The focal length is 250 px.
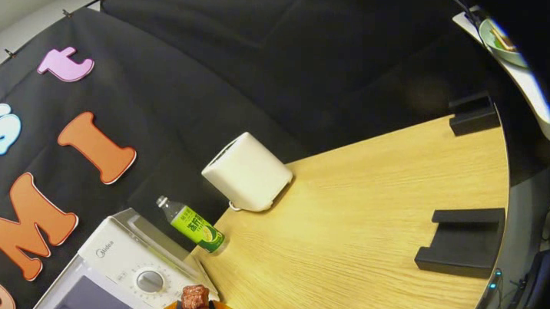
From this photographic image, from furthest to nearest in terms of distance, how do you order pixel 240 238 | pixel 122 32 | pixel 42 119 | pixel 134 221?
pixel 122 32 → pixel 42 119 → pixel 240 238 → pixel 134 221

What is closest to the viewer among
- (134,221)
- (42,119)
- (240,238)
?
(134,221)

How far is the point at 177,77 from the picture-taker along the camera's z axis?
0.867m

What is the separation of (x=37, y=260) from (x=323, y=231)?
2.897 feet

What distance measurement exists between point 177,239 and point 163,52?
84.6 centimetres

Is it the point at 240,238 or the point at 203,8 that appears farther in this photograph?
the point at 203,8

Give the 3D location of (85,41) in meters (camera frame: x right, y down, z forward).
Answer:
(-0.752, -0.635, 0.748)

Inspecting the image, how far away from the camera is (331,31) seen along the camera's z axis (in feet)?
2.129

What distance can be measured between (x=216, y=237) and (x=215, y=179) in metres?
0.152

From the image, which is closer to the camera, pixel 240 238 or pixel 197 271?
pixel 197 271

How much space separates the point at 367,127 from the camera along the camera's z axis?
2.678ft

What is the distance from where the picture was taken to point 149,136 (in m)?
0.754

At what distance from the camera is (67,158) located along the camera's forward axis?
599 millimetres

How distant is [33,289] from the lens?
1.286 feet

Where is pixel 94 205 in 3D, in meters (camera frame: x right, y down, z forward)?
(-0.565, 0.173, 0.602)

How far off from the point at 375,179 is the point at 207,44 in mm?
826

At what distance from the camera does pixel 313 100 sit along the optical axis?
2.772 ft

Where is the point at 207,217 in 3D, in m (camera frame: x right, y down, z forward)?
(-0.219, 0.238, 0.766)

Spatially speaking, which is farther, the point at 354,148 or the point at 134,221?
the point at 354,148

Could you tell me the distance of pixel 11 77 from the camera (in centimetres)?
54.4

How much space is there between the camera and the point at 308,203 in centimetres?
41.3

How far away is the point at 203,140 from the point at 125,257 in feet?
2.043

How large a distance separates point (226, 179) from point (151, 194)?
375mm
